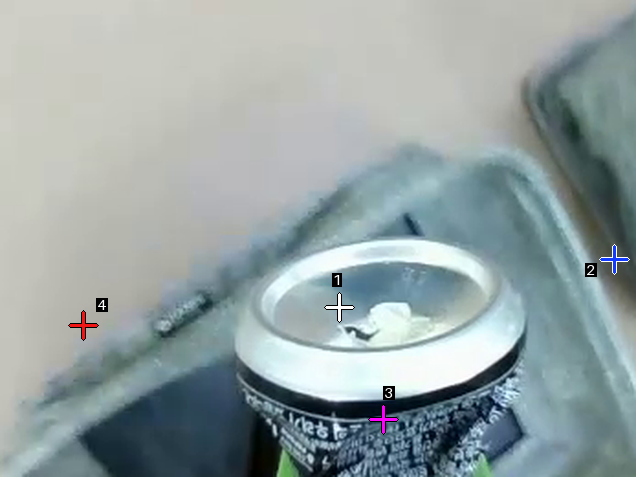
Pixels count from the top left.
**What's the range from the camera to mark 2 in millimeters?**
395

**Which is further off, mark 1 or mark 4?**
mark 4

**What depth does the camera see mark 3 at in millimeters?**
106

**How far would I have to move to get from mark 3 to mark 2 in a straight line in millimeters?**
339

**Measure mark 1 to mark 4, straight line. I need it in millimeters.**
256

